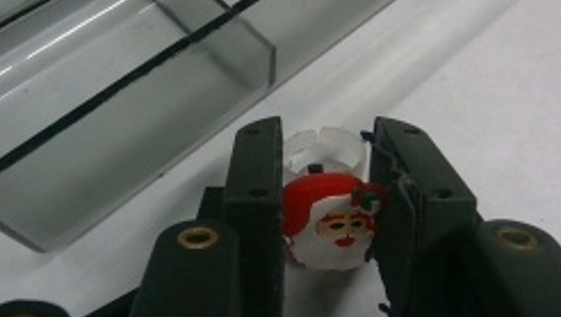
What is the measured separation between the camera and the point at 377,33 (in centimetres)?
14.0

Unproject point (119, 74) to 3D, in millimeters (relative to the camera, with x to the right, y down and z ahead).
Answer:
(-42, -22, 130)

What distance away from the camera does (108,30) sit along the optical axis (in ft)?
0.44

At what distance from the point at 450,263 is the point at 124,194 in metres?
0.07

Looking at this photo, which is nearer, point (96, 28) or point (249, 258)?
point (249, 258)

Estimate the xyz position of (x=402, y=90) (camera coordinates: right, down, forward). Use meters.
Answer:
(0.033, -0.018, 0.133)

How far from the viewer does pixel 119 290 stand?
0.356ft

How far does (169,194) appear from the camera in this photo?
0.12 metres

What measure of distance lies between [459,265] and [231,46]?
5.5cm

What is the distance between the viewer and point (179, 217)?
0.12m

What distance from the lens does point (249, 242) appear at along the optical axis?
0.226ft

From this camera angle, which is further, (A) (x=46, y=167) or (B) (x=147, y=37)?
(B) (x=147, y=37)

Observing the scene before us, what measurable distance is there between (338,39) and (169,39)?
0.152 feet

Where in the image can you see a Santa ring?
[329,220]

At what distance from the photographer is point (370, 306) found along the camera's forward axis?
0.11 m

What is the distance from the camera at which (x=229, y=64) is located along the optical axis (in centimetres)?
9.7

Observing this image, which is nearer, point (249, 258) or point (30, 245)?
point (249, 258)

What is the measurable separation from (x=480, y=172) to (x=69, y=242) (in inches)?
3.90

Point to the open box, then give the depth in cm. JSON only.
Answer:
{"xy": [96, 17], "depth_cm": 13.6}
